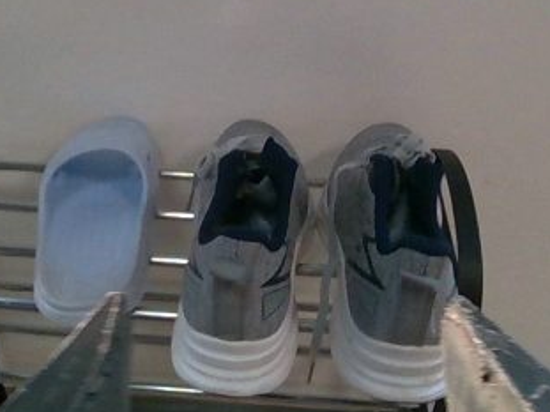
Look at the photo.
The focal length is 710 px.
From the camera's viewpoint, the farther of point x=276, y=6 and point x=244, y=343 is point x=276, y=6.
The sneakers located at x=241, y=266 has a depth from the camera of 16.0 inches.
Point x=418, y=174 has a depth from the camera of 18.5 inches.
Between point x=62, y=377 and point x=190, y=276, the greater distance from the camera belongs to point x=190, y=276.
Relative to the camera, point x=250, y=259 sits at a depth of 16.0 inches.
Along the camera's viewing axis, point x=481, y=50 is 22.8 inches out.
